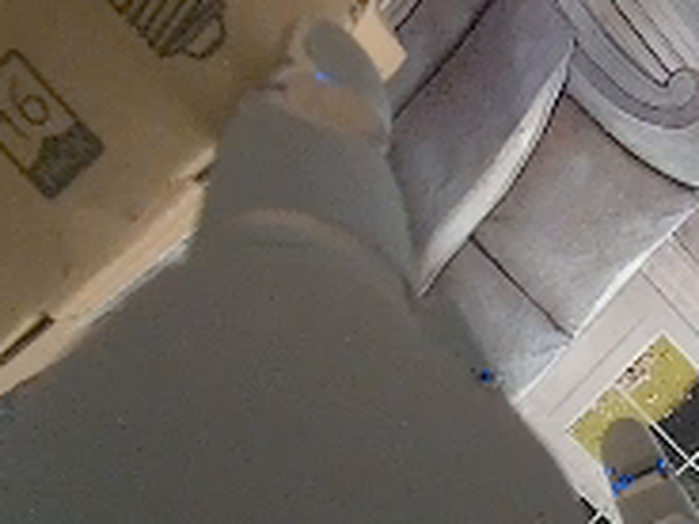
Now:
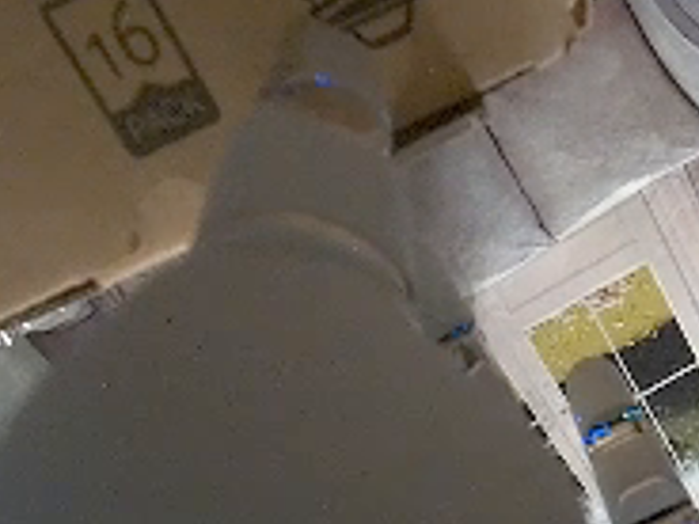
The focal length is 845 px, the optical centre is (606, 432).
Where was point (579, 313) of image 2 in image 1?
[612, 398]
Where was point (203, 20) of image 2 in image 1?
[74, 77]
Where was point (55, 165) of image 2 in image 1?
out of view
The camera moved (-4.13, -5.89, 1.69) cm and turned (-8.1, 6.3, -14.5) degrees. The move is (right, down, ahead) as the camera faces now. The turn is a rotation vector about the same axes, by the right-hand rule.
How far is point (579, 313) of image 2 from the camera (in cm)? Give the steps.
In image 1: (612, 398)
Lens distortion: small, but non-square pixels can throw off triangulation
Depth by eye ≈ 90.9 cm
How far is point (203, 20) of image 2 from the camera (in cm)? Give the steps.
In image 1: (74, 77)
Lens distortion: small, but non-square pixels can throw off triangulation
Depth by eye ≈ 13.4 cm
